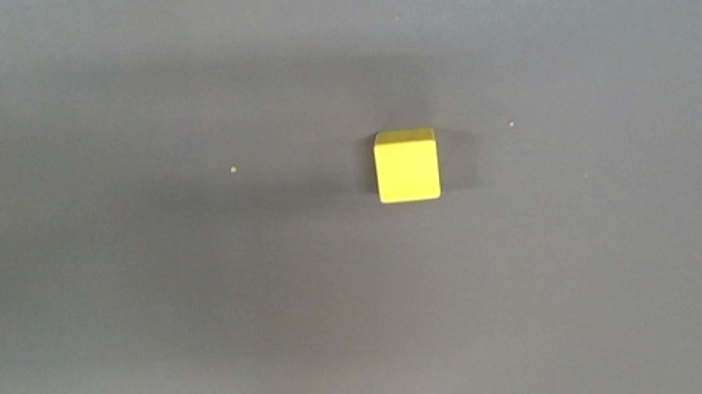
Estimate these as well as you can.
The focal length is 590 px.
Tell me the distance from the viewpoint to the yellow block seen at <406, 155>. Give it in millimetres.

Its depth is about 471 millimetres.

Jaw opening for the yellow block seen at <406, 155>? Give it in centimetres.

Close to 4.8 centimetres.

